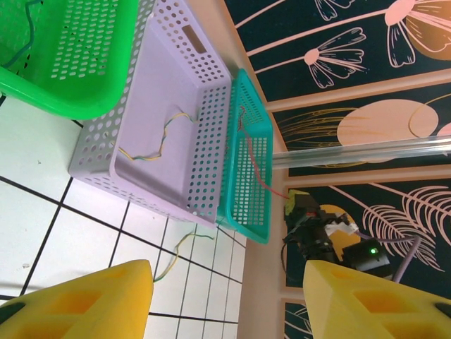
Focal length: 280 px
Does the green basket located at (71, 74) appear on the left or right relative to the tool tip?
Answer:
left
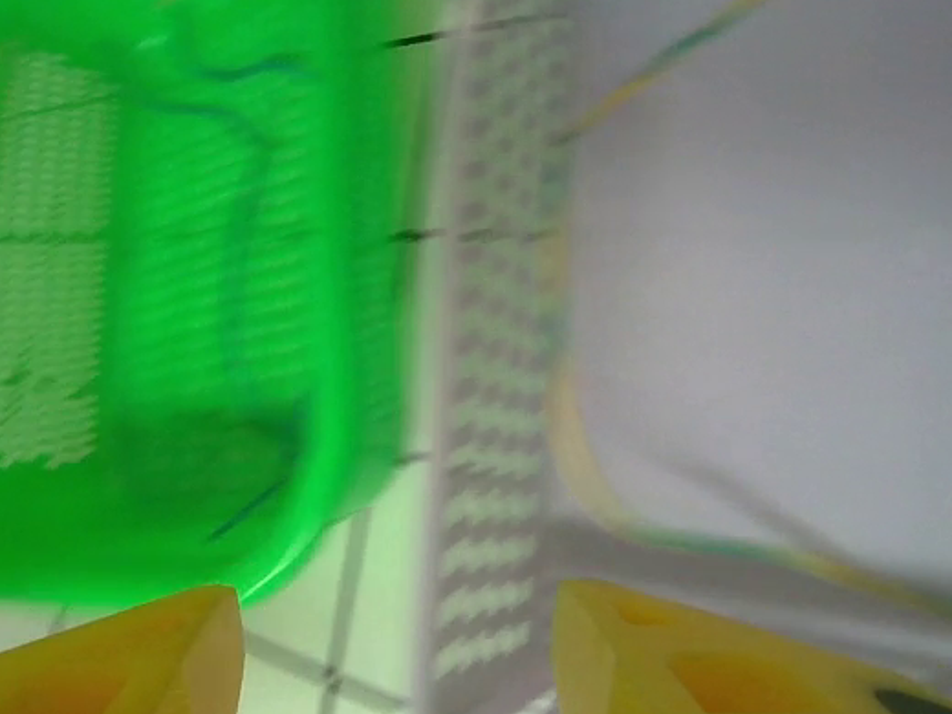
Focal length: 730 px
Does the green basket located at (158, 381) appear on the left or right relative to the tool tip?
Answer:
left
